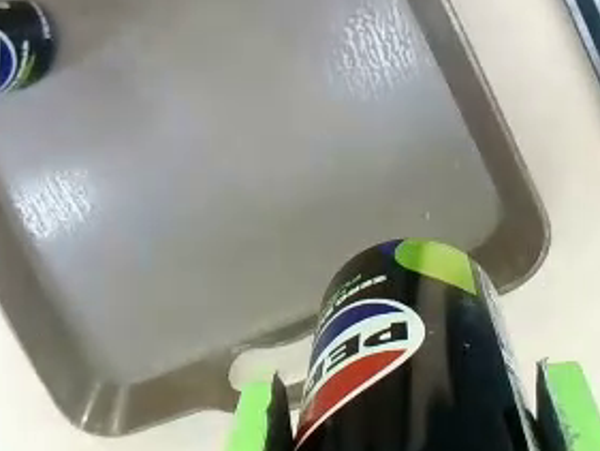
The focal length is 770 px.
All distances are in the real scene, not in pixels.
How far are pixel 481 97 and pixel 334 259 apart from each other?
11.0 centimetres

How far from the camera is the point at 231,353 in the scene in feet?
1.37

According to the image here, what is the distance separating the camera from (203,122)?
0.38 metres

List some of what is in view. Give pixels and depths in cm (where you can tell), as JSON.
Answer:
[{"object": "Pepsi can", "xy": [408, 362]}, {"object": "brown tray", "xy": [314, 86], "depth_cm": 36.4}]

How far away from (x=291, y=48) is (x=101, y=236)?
0.15 meters

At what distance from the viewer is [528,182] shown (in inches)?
13.57

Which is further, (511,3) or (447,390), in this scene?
(511,3)

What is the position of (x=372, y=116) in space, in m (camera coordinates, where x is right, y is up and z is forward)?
(0.034, 0.051, 0.362)

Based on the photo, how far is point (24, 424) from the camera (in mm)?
473

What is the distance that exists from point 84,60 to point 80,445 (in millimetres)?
240

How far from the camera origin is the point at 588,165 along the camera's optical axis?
0.35 m

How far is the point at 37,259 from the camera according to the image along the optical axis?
0.43m

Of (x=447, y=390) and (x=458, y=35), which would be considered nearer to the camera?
(x=447, y=390)

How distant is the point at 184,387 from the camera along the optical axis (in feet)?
1.39

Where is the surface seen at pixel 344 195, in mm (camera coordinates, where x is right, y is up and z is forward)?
(22, 14, 377)

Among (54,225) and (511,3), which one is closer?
(511,3)

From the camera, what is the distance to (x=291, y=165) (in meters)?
0.38

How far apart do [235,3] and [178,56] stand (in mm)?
40
